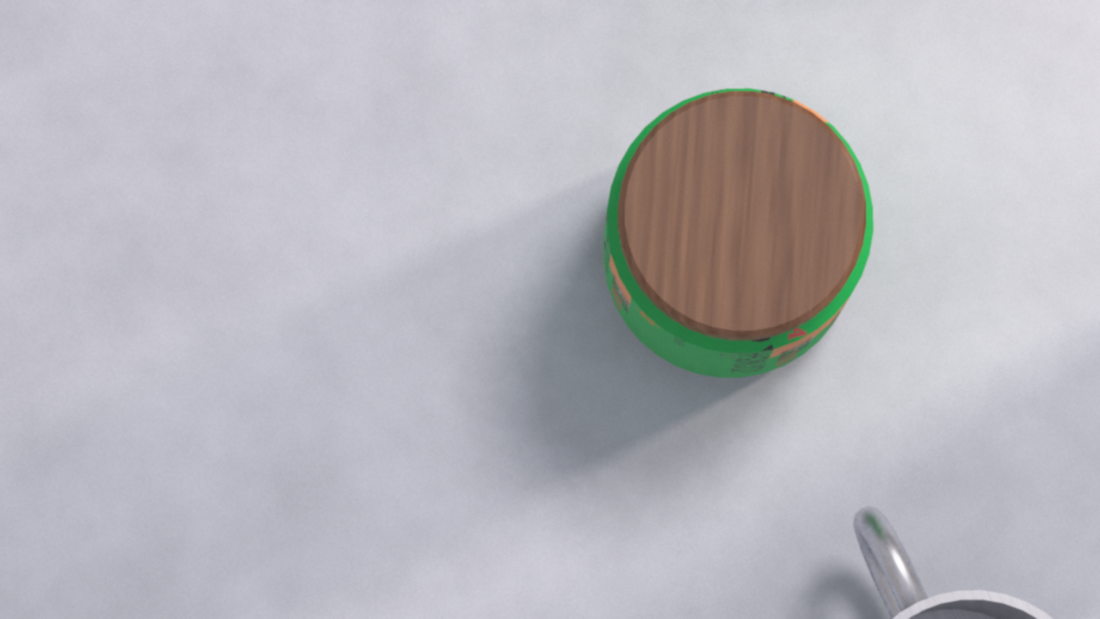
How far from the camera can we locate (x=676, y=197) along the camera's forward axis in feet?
5.252

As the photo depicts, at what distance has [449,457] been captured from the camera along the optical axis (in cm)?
171.2

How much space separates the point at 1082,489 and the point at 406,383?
23.6cm

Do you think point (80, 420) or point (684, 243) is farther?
point (80, 420)

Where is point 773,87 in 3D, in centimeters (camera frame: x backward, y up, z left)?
(-172.5, 7.7, -7.8)

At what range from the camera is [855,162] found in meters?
1.621

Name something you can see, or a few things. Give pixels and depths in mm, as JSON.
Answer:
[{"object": "mug", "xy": [908, 585], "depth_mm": 1631}]

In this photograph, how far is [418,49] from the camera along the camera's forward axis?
1726 mm

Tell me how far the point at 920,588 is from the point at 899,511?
3.16 inches

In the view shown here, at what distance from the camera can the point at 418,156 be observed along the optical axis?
172.2 cm

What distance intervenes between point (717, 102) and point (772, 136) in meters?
0.021

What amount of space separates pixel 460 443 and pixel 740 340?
0.462 ft

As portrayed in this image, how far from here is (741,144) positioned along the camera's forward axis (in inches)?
63.10

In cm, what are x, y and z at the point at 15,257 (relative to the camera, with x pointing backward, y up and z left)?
(-171.8, 1.8, 18.5)

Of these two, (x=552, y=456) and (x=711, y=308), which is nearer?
(x=711, y=308)

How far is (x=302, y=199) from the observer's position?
1720 millimetres

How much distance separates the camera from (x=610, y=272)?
5.446 feet

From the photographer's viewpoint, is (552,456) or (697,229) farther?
(552,456)
